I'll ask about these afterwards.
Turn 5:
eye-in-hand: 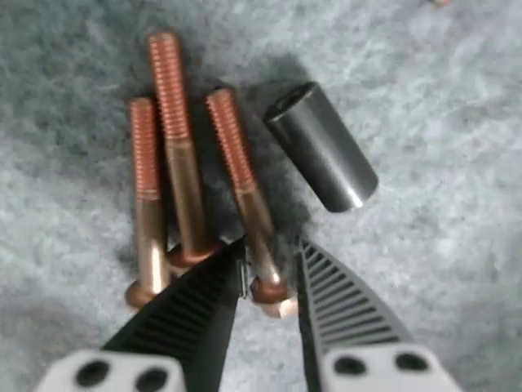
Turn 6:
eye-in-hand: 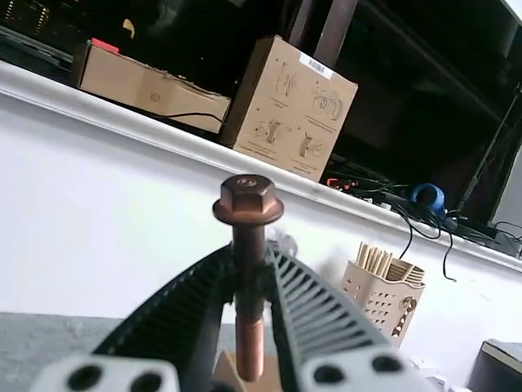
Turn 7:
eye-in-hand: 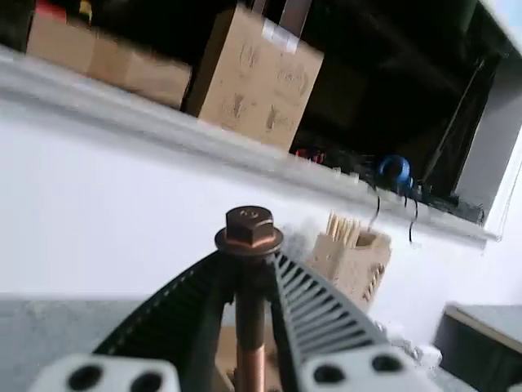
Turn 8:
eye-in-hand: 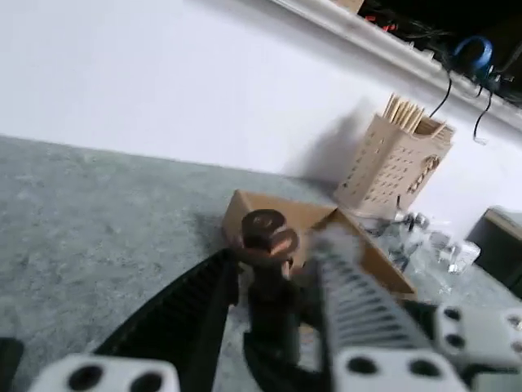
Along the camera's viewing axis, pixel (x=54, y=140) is 43 cm out.
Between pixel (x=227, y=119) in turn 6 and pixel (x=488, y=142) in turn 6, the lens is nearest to pixel (x=227, y=119) in turn 6.
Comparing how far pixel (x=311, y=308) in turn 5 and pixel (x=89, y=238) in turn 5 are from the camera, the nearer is pixel (x=311, y=308) in turn 5.
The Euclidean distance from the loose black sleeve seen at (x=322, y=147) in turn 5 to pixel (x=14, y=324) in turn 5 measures 14 cm.
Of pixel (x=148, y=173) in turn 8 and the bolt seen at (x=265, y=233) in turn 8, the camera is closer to the bolt seen at (x=265, y=233) in turn 8.
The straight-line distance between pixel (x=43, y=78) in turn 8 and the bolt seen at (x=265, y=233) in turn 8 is 38 cm.
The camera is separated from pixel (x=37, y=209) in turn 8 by 32 cm.
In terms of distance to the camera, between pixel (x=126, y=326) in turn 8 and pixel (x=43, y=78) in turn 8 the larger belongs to pixel (x=43, y=78) in turn 8.
